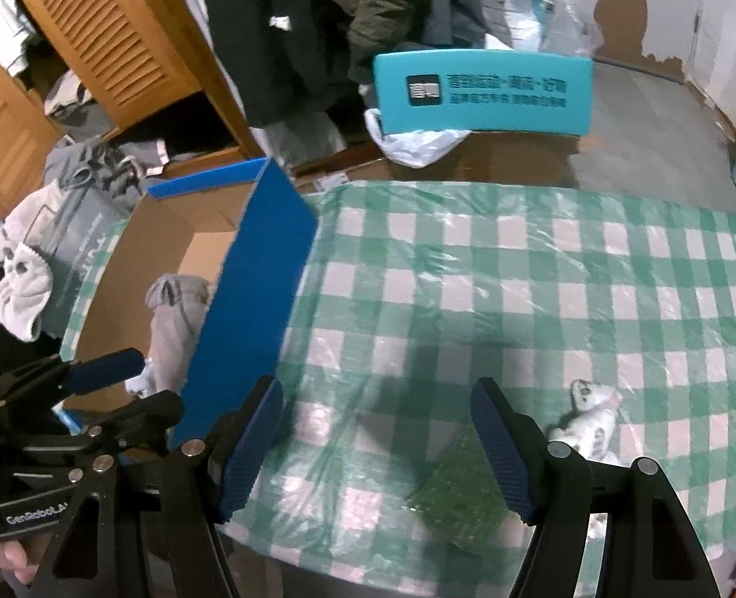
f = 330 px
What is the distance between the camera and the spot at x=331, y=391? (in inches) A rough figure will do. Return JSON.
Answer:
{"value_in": 11}
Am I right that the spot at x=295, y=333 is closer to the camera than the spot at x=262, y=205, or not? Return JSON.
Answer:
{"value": false}
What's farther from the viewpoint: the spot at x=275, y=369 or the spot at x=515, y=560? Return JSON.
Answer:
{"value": "spot at x=275, y=369"}
